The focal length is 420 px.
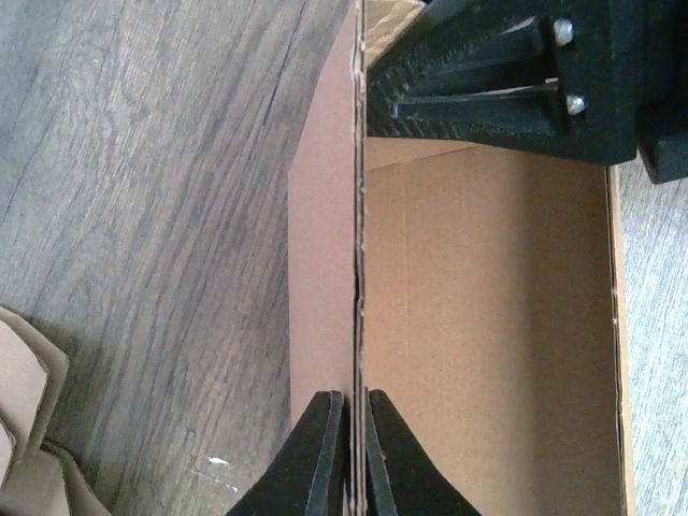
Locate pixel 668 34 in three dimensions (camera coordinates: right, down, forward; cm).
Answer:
(6.3, -4.5, 8.2)

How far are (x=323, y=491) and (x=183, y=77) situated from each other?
10.03 inches

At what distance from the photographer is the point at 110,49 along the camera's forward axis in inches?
10.07

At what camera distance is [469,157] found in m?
0.188

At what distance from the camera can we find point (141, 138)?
9.81 inches

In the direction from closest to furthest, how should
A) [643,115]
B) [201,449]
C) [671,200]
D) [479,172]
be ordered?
[643,115] → [479,172] → [671,200] → [201,449]

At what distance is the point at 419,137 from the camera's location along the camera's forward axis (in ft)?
0.409

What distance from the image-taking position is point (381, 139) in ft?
0.599

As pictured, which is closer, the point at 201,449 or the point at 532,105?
the point at 532,105

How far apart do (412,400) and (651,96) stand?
14.4cm

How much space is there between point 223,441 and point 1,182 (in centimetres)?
21.3

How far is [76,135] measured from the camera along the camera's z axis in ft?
0.839

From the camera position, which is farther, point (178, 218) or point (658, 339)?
point (178, 218)

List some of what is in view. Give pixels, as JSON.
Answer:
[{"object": "box floor", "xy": [485, 323]}]

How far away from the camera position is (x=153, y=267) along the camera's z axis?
0.797ft

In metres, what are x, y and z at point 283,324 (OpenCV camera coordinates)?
(-0.035, 0.034, 0.230)

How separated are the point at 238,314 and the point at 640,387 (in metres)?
0.209

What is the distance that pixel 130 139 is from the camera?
25.0cm
